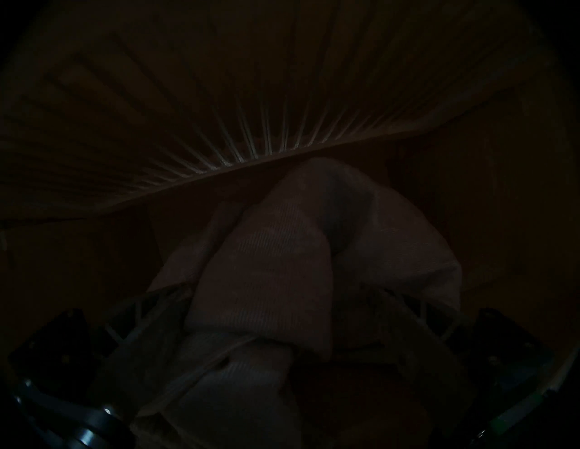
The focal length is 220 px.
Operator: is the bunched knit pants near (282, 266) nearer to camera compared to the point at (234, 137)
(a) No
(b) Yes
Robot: (b)
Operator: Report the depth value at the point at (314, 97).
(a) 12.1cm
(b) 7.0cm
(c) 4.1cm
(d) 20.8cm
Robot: (a)
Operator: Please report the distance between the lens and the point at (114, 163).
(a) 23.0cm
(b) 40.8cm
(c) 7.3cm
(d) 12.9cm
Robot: (d)
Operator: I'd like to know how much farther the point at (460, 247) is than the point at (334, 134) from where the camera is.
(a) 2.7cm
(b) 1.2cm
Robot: (a)
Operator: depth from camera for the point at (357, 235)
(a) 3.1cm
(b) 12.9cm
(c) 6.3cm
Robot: (b)
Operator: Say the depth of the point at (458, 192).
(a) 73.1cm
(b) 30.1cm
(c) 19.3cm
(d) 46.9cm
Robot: (c)
